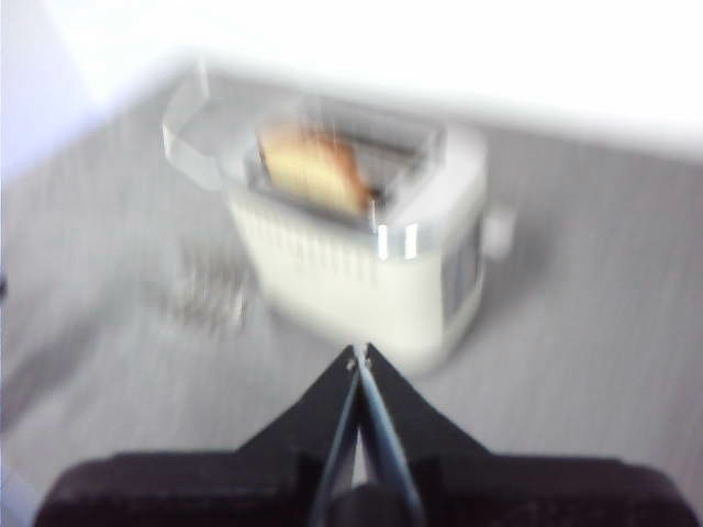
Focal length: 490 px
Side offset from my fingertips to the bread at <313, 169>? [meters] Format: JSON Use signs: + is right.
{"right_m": -0.042}
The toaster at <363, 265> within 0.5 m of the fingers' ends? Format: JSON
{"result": true}
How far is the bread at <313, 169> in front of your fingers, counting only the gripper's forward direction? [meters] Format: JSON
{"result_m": 0.337}
